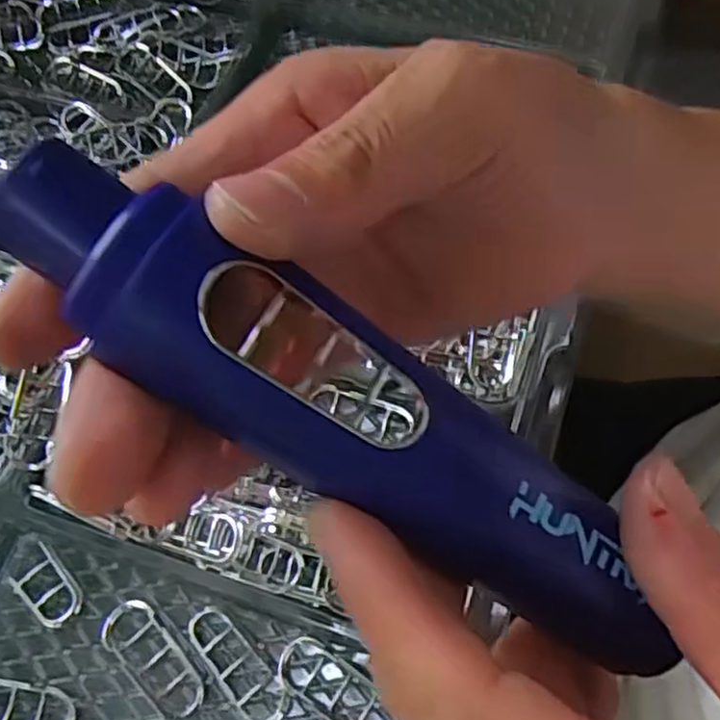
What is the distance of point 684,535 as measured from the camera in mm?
150

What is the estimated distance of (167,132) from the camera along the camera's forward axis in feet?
1.298

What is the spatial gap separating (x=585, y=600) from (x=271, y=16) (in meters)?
0.394

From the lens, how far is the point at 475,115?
0.158m

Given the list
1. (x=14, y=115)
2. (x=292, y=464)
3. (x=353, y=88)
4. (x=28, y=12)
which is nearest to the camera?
(x=292, y=464)

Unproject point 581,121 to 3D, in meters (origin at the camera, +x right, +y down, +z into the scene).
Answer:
(0.056, -0.060, 0.188)

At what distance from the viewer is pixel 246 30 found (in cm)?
44.4

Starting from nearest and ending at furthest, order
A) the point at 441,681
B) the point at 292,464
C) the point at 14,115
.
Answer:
1. the point at 441,681
2. the point at 292,464
3. the point at 14,115

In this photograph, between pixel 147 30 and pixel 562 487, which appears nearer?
pixel 562 487

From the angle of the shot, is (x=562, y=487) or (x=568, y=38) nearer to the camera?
(x=562, y=487)

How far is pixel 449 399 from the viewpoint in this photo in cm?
16.6

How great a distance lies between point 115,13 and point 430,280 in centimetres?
35.6

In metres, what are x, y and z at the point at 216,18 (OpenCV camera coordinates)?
(-0.087, -0.207, 0.453)

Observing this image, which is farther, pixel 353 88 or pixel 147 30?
pixel 147 30

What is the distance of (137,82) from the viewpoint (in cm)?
43.5

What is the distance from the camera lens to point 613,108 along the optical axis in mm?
199

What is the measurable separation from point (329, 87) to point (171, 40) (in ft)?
1.041

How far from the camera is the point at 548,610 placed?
0.164 m

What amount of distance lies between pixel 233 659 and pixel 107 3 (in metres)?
0.397

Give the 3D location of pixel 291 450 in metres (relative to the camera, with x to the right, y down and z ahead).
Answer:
(-0.014, 0.018, 0.149)

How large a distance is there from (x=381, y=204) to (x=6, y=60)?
1.315 ft

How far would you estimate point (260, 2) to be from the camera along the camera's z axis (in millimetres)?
446

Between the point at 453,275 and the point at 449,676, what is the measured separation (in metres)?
0.107
